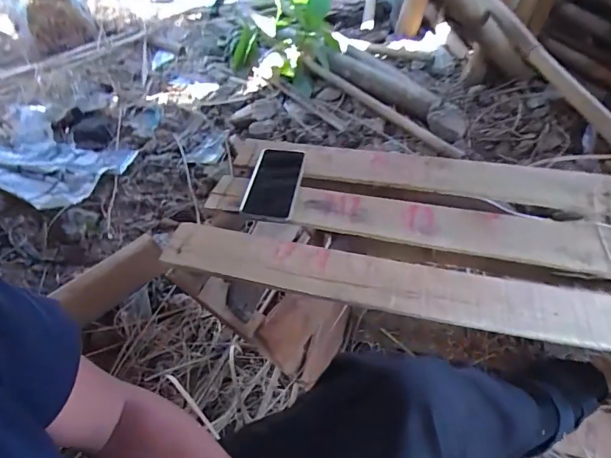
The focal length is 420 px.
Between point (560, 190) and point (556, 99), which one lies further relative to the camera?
point (556, 99)

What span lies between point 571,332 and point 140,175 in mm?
988

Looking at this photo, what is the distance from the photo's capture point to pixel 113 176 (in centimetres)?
108.8

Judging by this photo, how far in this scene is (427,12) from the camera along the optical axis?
5.560 ft

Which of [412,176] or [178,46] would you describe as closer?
[412,176]

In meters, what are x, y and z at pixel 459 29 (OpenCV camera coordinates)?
(0.630, -0.820, 1.749)

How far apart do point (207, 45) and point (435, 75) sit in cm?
82.0

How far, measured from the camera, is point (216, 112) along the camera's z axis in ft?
4.29

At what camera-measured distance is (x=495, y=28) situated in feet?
3.91

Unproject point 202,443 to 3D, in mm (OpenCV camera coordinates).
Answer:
(-87, 181, 352)

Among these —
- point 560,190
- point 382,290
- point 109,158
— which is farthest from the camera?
point 109,158

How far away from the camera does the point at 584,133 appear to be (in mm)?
1186

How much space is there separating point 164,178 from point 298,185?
1.838 feet

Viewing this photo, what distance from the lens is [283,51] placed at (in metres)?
1.38

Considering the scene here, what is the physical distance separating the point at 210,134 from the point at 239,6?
24.67 inches

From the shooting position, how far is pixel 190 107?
1.31 m

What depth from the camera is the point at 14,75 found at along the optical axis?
1302 mm

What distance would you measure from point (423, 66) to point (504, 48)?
0.850 feet

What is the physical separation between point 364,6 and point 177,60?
2.591 feet

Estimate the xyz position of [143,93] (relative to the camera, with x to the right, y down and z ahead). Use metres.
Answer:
(-0.515, -0.428, 1.330)

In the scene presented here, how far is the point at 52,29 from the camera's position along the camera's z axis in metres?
1.42

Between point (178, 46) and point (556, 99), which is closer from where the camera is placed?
point (556, 99)

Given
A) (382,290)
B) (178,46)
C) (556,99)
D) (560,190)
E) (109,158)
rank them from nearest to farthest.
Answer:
(382,290) < (560,190) < (109,158) < (556,99) < (178,46)
